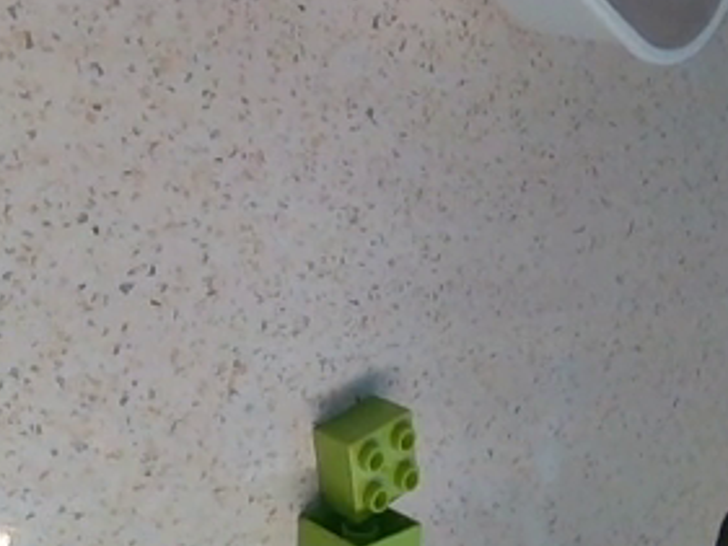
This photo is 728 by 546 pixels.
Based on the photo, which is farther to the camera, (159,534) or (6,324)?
(159,534)

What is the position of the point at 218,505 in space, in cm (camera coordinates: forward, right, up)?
(34.1, -4.9, -7.7)

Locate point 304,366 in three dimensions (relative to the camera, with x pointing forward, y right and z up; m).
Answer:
(0.356, -0.021, -0.032)

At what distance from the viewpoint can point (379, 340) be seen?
15.00 inches

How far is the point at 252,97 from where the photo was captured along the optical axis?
0.32 meters

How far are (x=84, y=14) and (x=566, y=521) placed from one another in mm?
347

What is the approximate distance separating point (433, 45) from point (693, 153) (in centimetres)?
21.1

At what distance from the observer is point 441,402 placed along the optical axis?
0.41 m

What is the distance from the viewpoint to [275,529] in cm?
36.2

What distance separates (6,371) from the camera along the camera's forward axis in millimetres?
275

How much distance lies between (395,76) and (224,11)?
0.261 feet

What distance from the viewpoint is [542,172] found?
17.13 inches

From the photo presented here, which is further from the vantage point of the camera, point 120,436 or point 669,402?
point 669,402

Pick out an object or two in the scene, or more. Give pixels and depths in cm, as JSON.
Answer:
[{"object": "green bricks", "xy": [366, 456], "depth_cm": 35.3}]

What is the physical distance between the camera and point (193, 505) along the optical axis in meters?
0.33

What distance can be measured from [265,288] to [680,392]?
310mm

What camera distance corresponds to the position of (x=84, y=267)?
286 mm

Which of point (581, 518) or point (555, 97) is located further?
point (581, 518)
